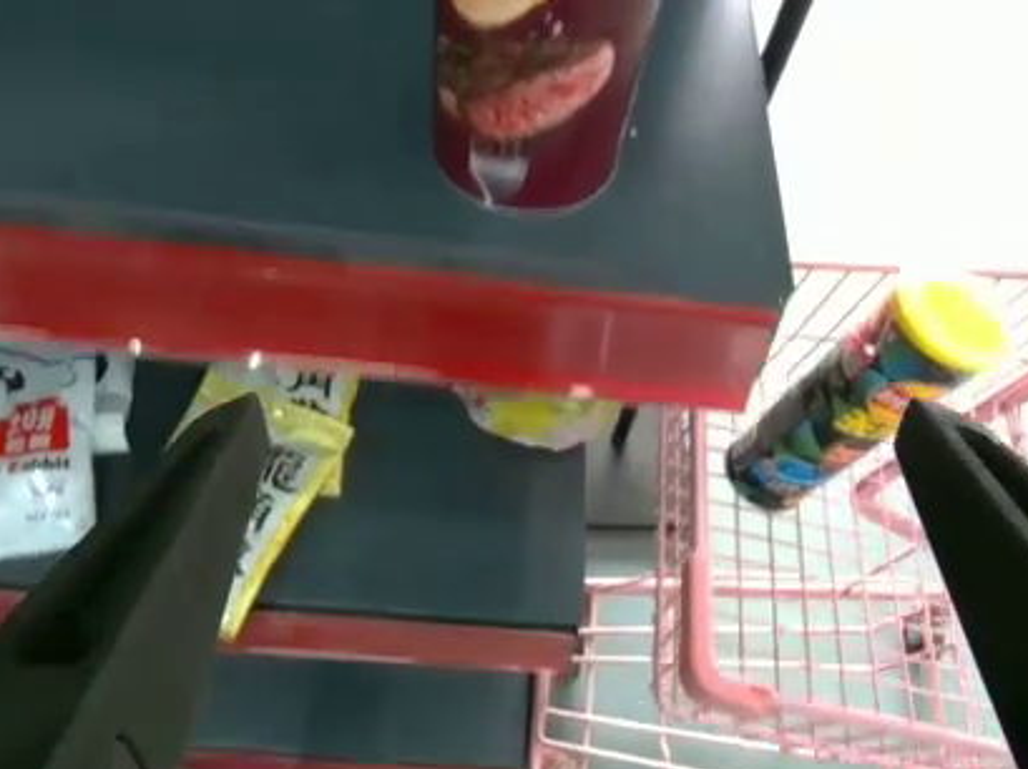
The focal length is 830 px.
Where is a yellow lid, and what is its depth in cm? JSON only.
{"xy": [951, 325], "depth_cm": 44.0}
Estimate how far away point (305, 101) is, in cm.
29.3
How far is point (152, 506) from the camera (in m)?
0.10
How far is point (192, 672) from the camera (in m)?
0.10
